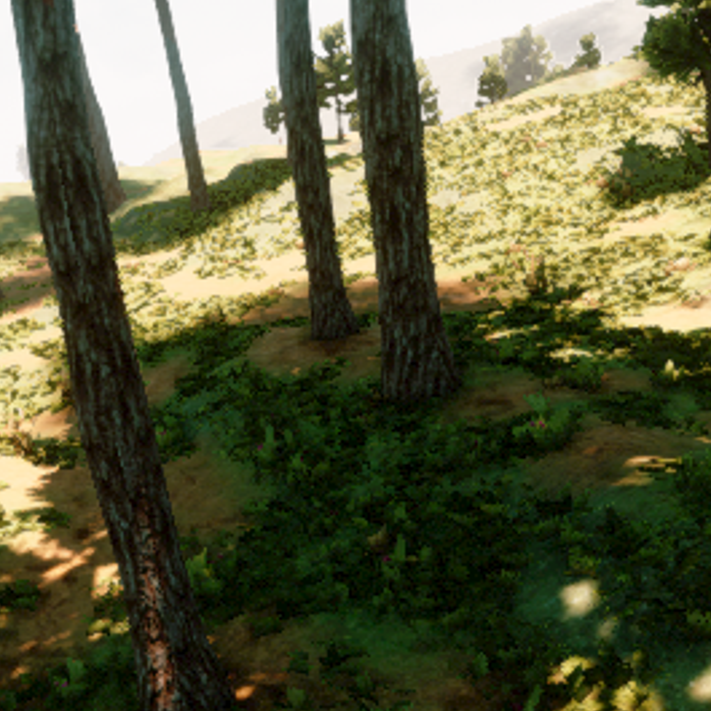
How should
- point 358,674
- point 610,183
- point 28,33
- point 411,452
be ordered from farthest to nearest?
point 610,183 → point 411,452 → point 358,674 → point 28,33

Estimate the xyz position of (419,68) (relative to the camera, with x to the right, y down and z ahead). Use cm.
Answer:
(373, -2005, 6775)

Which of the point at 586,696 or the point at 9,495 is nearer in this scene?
the point at 586,696

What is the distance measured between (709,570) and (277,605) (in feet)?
13.0

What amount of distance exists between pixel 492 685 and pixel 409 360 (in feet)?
19.9

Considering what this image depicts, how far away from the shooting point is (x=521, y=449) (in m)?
9.83

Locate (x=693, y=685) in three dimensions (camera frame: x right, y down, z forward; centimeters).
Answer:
(232, 238, 652)

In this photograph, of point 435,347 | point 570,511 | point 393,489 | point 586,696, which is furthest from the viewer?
point 435,347

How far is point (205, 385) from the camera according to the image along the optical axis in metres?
15.6

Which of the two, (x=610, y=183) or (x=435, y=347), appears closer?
(x=435, y=347)

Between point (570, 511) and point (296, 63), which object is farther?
point (296, 63)

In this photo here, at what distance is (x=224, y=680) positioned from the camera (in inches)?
290

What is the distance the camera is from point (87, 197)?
634 cm

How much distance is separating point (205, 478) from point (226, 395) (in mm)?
2411

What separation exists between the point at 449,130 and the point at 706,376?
78.6ft

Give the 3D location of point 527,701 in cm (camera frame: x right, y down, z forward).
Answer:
(125, 262, 660)

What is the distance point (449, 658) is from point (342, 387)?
6796mm

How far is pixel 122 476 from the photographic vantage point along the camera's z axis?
6.64 m

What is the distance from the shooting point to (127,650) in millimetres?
8524

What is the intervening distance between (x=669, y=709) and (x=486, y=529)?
2.73 meters

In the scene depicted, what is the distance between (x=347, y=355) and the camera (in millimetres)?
15184

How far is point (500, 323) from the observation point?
1695 centimetres

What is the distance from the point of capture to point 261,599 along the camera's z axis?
9.10 meters
